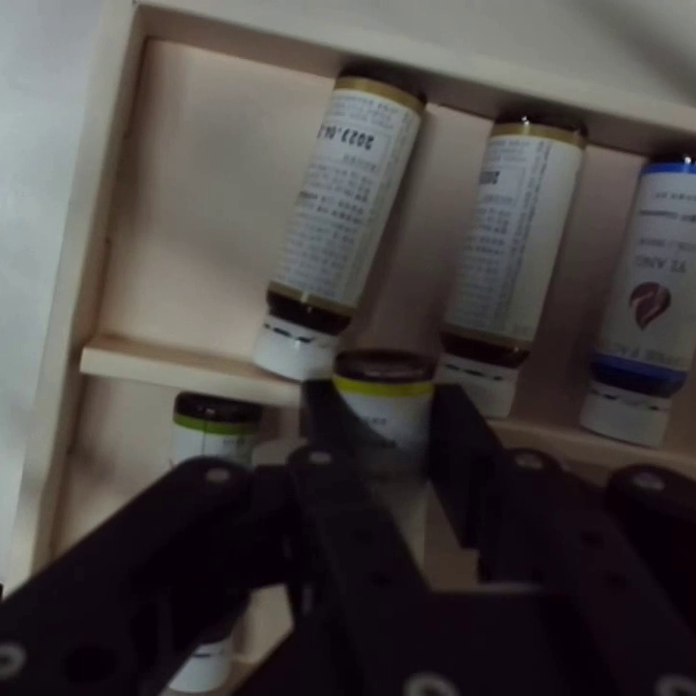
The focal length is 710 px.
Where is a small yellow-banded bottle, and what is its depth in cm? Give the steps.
Pixel: (367, 131)
Opposite edges: (285, 375), (389, 69)
Span in the image = √((389 - 285)² + (375 - 69)²) = 323 px
Physical span ≈ 7.9 cm
Distance from the camera = focal length · physical span / span in the image = 710 · 7.9 / 323 = 17.4 cm
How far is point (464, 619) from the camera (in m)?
0.088
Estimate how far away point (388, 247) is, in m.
0.193
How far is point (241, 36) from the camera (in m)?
0.170
